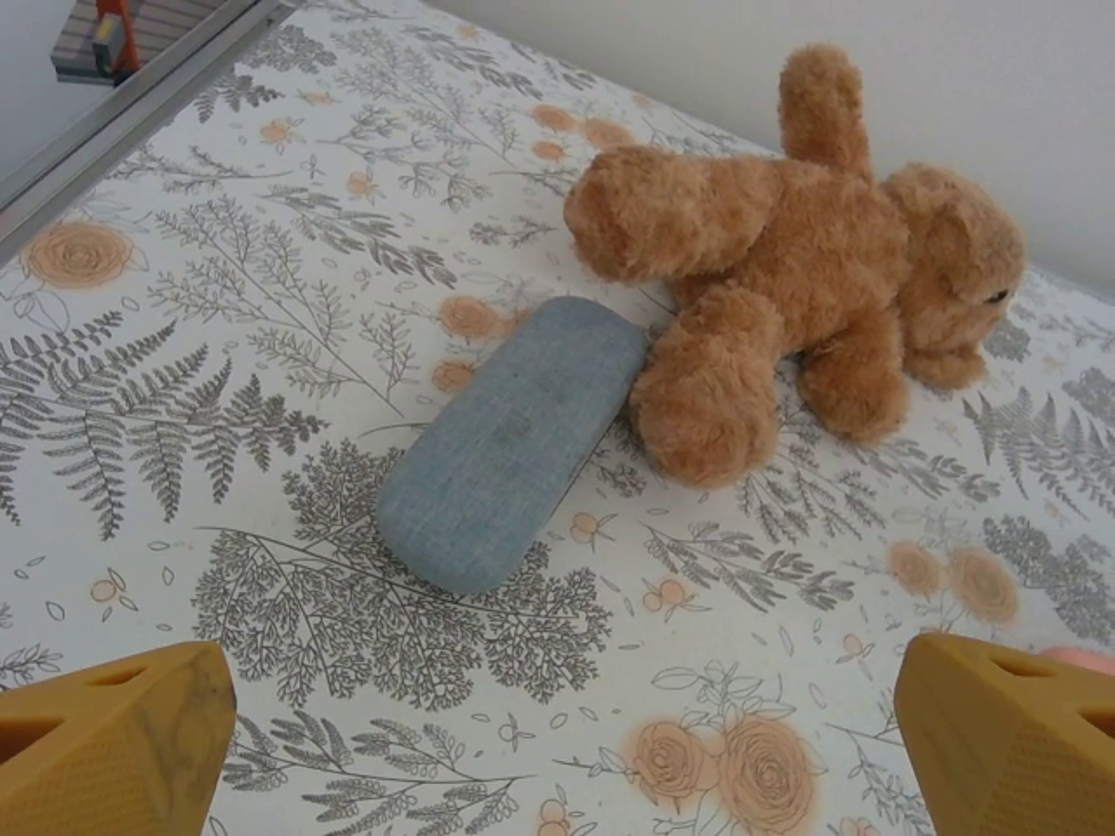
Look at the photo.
Which way, right or left, would the teddy bear at pixel (802,262) travel in the picture if someone kicked it straight at the grey-blue pouch at pixel (514,436)?
(A) right
(B) left
B
With the camera turning rightward, would whatever is at the centre of the current view leave the shot earlier or later than the teddy bear at pixel (802,262)?
(A) earlier
(B) later
A
